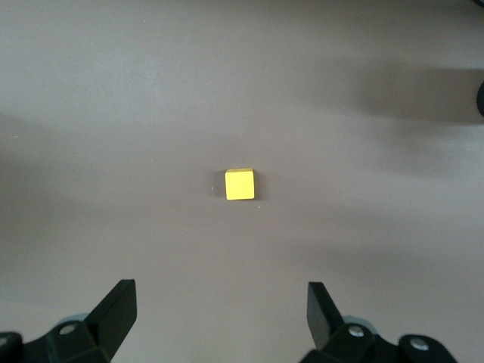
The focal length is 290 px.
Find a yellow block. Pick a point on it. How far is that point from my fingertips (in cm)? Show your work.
Where the fingertips would meet: at (224, 289), depth ≈ 16.4 cm
Yellow block: at (240, 185), depth ≈ 51.5 cm
Forward = object depth − fingertip depth = 51.5 − 16.4 = 35.1 cm
Right of the fingertips ≈ 0.4 cm
Down from the fingertips ≈ -5.5 cm
Straight-line distance = √(forward² + right² + down²) = √(35.1² + 0.4² + (-5.5)²) = 35.5 cm
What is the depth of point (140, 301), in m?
0.615
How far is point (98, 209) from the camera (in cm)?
59.0
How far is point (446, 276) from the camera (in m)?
0.563
